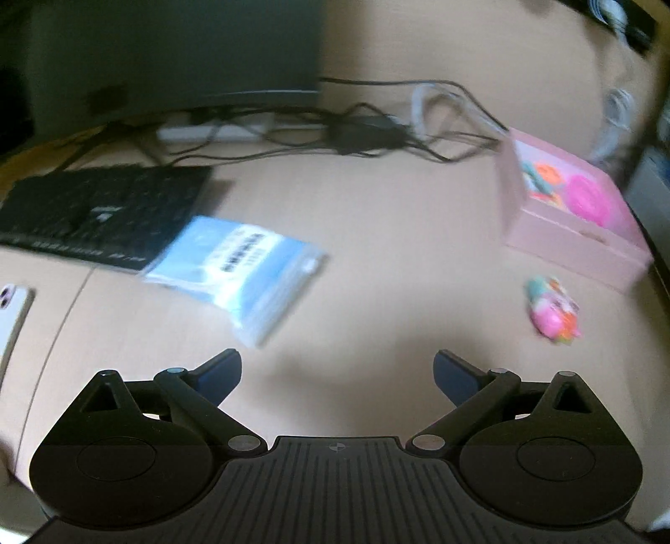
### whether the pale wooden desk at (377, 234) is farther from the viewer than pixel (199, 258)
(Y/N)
Y

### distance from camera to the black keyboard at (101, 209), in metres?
Approximately 0.249 metres.

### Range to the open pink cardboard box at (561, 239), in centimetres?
It's roughly 26.1 centimetres from the lens.

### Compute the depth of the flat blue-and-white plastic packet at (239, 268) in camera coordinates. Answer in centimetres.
It's about 20.8 centimetres away.

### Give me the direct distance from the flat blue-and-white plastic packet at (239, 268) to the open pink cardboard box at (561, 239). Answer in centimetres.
Roughly 30.1 centimetres.

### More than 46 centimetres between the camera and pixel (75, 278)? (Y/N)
N

